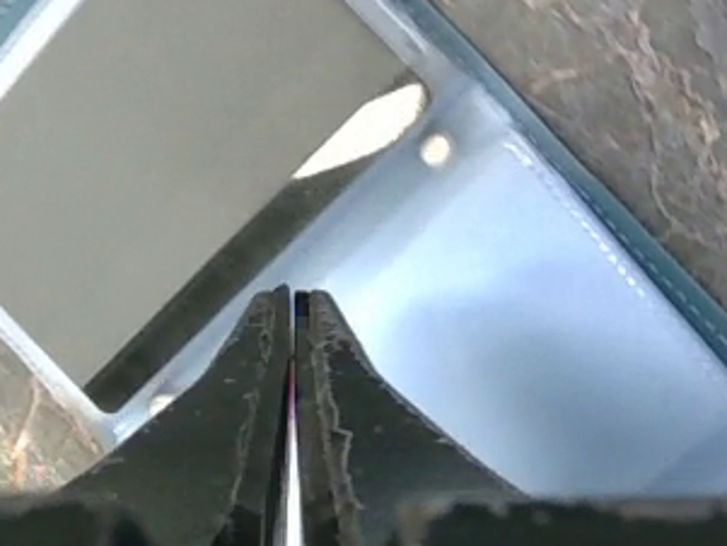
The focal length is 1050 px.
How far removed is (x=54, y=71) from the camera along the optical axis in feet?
0.578

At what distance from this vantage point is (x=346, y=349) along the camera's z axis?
0.389 ft

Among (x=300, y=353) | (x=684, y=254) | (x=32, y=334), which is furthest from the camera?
(x=32, y=334)

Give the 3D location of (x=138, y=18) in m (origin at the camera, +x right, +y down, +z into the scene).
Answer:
(-0.038, -0.043, 0.170)

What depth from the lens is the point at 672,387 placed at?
0.172 m

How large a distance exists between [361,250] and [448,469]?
0.318 ft

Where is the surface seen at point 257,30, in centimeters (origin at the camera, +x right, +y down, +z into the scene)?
(-1.7, -3.9, 16.6)

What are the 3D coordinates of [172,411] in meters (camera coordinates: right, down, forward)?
(-0.018, 0.013, 0.099)

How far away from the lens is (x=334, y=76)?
0.165 meters

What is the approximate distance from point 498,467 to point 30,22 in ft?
0.364

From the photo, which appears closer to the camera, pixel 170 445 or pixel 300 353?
pixel 170 445

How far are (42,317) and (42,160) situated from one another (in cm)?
2.9

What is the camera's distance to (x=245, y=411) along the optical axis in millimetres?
98

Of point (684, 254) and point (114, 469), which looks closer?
point (114, 469)

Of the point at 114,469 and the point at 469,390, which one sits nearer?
the point at 114,469

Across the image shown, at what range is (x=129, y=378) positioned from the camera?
18.9 cm

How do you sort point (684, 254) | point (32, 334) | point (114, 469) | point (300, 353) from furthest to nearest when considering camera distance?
point (32, 334)
point (684, 254)
point (300, 353)
point (114, 469)

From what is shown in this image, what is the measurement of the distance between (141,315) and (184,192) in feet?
0.080

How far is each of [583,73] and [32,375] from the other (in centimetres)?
12.4

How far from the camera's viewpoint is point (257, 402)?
100 mm

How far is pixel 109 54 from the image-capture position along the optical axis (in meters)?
0.173

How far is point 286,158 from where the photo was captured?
17.1 centimetres

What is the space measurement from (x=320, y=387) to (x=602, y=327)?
0.260 feet
